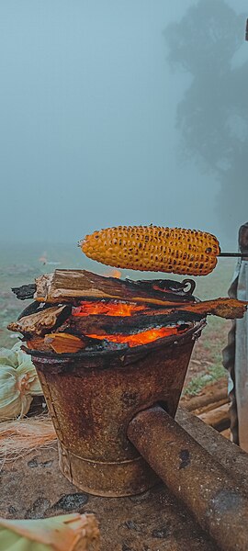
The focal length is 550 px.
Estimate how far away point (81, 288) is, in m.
0.776
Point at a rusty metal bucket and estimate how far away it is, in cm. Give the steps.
Position in the image: (111, 409)
Opposite edges: (71, 480), (201, 320)
Apparent size = sqrt((201 - 71)^2 + (480 - 320)^2) = 206 px
Actual size: about 29.0 cm
Distance from the camera = focal length * actual size / apparent size = 550 * 29.0 / 206 = 77.4 cm
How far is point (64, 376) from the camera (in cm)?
75.7
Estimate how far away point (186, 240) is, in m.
0.766
